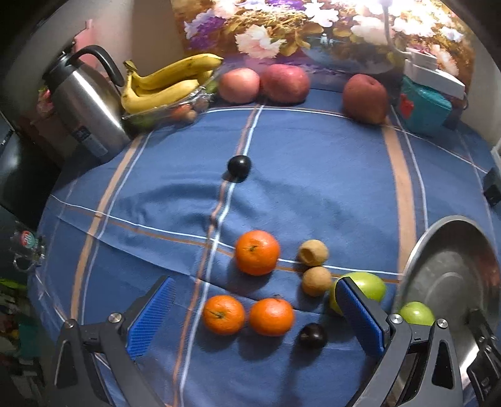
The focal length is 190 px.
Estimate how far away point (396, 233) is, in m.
0.162
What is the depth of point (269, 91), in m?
0.256
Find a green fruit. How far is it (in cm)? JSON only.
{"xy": [369, 283], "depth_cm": 12.8}
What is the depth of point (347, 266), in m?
0.163
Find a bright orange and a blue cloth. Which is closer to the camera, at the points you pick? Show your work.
Bright orange: at (256, 250), depth: about 15.5 cm
Blue cloth: at (159, 209), depth: about 22.6 cm
Compare the depths: 15.5 < 22.6
Closer: bright orange
